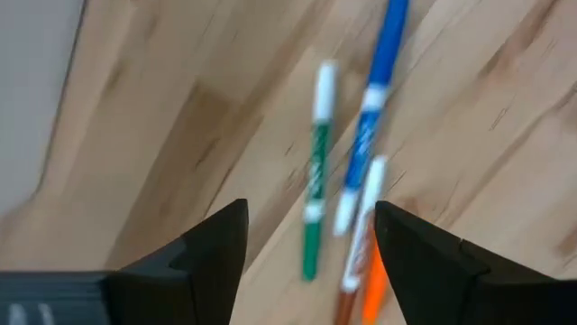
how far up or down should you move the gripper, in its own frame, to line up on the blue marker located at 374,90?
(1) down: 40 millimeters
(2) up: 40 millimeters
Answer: 2
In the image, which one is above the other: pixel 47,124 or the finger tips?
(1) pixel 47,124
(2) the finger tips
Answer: 1
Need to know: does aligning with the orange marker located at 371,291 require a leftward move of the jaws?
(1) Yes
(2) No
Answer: 2
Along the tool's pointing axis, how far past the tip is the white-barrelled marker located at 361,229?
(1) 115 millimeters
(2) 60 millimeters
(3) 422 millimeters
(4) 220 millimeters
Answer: 2
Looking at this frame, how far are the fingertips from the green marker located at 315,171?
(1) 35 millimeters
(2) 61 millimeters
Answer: 2
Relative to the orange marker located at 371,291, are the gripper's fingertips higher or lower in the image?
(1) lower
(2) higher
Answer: 2
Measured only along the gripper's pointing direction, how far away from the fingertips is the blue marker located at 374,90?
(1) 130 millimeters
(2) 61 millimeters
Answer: 2
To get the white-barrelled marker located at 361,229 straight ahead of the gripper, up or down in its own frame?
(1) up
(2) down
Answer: 2
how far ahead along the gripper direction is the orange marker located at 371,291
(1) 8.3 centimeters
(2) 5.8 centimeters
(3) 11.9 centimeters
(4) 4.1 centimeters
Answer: 2
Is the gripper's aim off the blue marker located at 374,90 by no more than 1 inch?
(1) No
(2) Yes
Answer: 1
